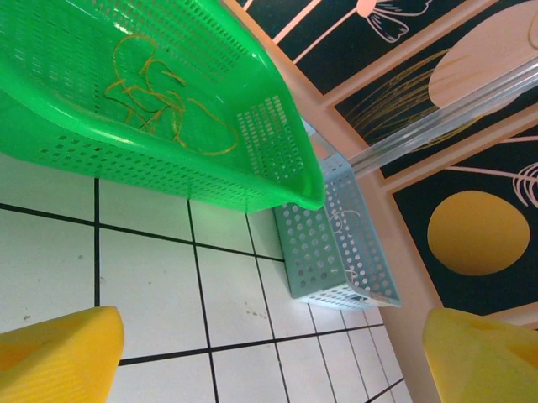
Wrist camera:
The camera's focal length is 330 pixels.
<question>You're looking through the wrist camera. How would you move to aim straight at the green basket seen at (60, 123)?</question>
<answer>Move 0.102 m to the left and 0.036 m up to align with the green basket seen at (60, 123).</answer>
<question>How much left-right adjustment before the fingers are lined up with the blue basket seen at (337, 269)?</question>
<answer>Just about 0.081 m to the right.</answer>
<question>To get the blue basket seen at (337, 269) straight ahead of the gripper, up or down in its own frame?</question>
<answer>In the gripper's own frame, pointing straight at the blue basket seen at (337, 269) requires the gripper to move down.</answer>
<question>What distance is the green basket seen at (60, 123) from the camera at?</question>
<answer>0.159 m or so.</answer>
